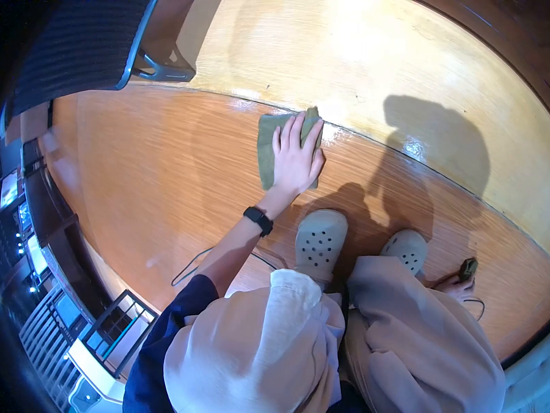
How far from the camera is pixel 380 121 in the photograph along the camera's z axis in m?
0.329

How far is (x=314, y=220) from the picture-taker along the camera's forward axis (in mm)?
419

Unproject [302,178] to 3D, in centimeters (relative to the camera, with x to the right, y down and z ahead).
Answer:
(5.1, -5.1, 38.6)

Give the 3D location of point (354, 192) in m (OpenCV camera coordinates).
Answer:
(0.158, -0.028, 0.400)

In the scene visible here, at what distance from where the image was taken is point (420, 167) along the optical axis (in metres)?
0.331

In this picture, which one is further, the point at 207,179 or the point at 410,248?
the point at 207,179

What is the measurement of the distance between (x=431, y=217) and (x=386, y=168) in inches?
6.03

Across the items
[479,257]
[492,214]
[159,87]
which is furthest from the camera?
[159,87]

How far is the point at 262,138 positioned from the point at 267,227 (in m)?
0.173

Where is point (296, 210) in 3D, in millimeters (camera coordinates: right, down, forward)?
(47, 8, 465)

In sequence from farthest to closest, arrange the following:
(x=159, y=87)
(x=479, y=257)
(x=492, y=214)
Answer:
(x=159, y=87) → (x=479, y=257) → (x=492, y=214)

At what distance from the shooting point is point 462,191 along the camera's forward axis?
1.024 feet

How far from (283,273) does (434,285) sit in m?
0.491

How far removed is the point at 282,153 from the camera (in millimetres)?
385

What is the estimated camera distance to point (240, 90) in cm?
39.4

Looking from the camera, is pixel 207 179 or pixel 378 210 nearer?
pixel 378 210

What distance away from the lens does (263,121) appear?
0.392m

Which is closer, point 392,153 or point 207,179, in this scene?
point 392,153

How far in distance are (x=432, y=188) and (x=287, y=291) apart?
36.8 cm

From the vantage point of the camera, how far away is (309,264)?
1.385 ft

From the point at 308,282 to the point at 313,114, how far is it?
0.993ft

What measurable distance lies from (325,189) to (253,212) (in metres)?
0.152

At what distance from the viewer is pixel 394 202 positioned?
0.379 m
